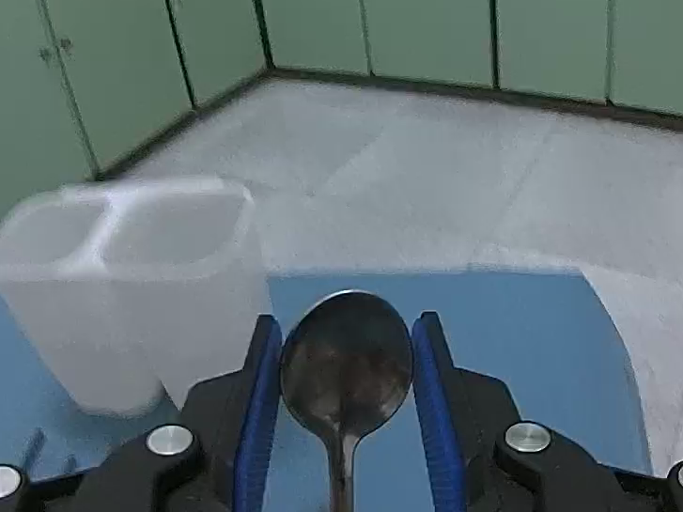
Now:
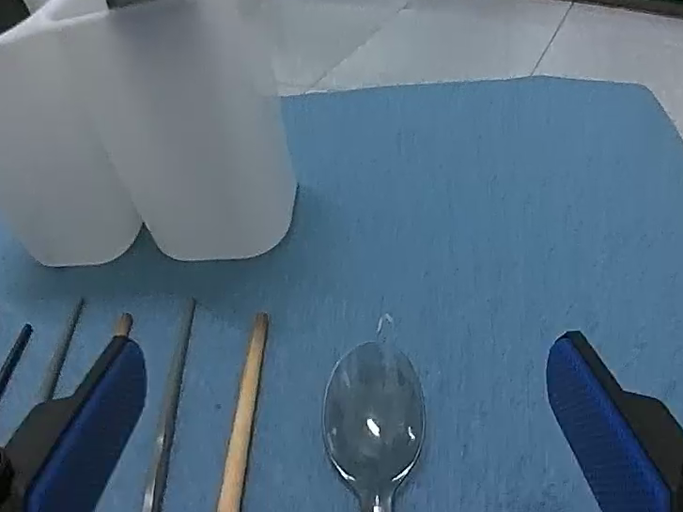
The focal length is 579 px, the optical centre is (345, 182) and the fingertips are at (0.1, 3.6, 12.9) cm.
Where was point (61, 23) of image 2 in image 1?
[111, 272]
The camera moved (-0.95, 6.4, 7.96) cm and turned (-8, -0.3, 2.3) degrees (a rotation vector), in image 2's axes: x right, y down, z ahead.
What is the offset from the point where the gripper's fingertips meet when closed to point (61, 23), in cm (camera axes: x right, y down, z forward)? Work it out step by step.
In image 1: (111, 272)
Lens distortion: too large to triangulate
Estimated depth: about 17.3 cm
Right of the camera: about -9.6 cm
Down from the camera: about -5.3 cm
From the fingertips = (right, down, depth) - fingertips = (-9.6, -5.3, 17.3) - (0.1, 3.6, 12.9) = (-9.7, -8.9, 4.4) cm
Would the fingertips close on that exact spot? no
